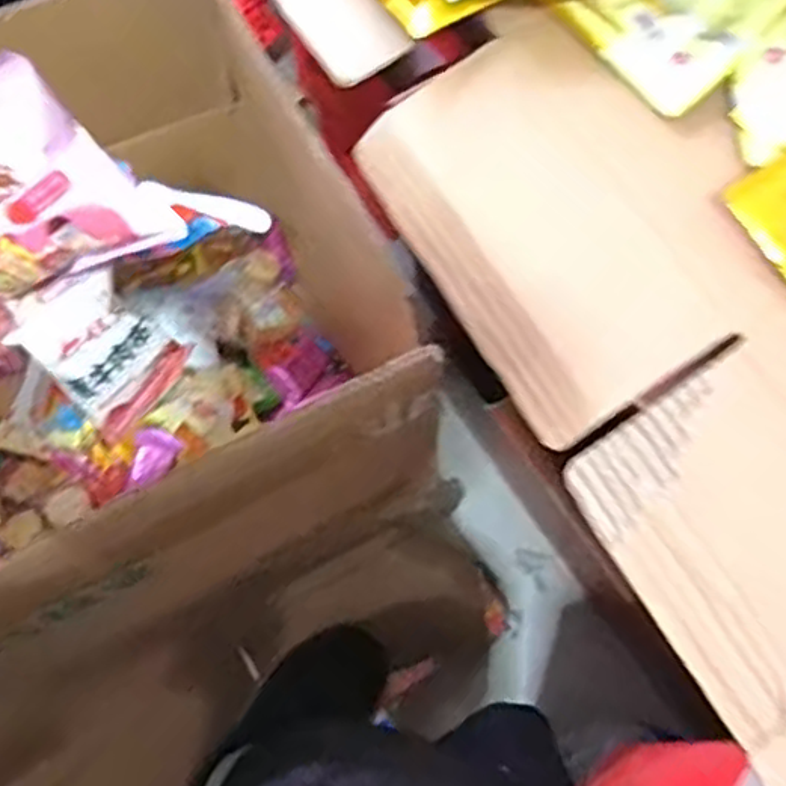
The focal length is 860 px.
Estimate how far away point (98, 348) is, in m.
0.464
